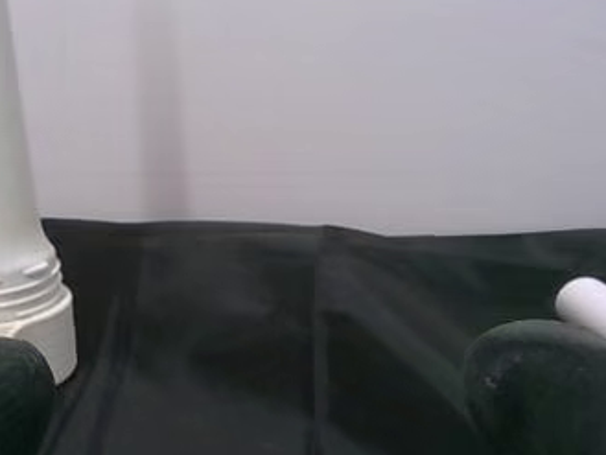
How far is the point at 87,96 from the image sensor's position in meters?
0.432

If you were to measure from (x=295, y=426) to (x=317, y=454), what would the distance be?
0.61 inches

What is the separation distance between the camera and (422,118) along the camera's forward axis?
42.7 centimetres

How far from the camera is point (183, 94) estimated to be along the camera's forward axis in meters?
0.428

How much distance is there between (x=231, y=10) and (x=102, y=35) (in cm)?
7.6

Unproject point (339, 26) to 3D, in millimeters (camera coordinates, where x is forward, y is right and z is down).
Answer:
(419, 18, -109)

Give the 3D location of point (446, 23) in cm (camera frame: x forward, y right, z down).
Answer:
(41.8, 7.5, -10.8)

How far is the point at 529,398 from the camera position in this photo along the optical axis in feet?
0.289

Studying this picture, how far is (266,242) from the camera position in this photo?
1.307 ft

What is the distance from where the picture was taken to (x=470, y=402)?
101 millimetres

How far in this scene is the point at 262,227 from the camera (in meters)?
0.427

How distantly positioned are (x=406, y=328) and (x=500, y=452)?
0.199 meters

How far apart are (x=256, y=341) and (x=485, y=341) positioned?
19.3 cm

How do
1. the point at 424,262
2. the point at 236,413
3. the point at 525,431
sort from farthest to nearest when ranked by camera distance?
the point at 424,262
the point at 236,413
the point at 525,431

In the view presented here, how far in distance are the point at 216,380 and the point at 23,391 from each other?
0.587 ft

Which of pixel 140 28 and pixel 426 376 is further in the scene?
pixel 140 28

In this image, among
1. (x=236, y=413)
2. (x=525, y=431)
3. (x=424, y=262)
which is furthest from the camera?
(x=424, y=262)

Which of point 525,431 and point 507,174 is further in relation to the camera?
point 507,174

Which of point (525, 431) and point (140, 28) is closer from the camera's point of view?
point (525, 431)

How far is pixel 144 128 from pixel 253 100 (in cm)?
6.6

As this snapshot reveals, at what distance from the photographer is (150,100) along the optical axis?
1.409 feet

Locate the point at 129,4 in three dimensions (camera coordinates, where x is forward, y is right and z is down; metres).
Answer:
(0.420, -0.099, -0.126)

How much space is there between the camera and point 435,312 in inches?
12.27
